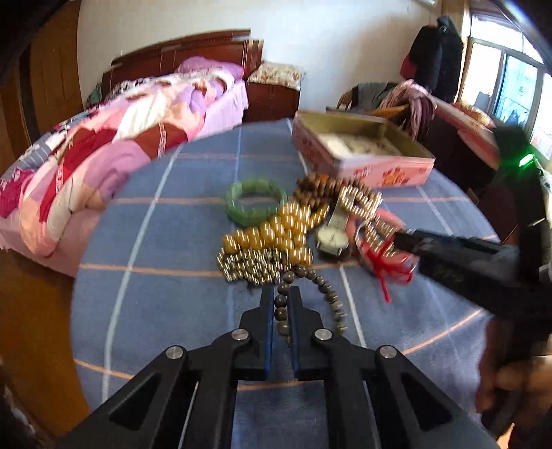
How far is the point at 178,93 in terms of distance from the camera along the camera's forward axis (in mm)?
669

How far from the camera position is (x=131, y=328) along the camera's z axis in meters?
0.116

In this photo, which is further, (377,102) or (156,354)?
(377,102)

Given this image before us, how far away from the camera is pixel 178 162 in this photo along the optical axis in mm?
252

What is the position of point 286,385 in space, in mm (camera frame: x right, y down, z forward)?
(5, 92, 109)

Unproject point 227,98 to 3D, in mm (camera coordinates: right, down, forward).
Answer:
(-342, -930, 1169)

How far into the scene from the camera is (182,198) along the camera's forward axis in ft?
0.699

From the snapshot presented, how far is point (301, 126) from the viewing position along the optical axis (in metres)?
0.281

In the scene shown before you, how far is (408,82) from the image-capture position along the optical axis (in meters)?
0.794

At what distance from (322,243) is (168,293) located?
132mm

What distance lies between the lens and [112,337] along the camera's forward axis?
10.6 cm

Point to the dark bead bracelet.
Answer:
(329, 295)

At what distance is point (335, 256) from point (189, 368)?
151 millimetres

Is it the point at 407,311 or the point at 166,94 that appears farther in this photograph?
the point at 166,94

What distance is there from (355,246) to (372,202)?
2.36 inches

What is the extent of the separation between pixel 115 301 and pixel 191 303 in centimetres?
6.7

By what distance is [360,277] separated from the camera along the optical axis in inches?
6.72

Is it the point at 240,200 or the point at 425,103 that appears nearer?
the point at 240,200
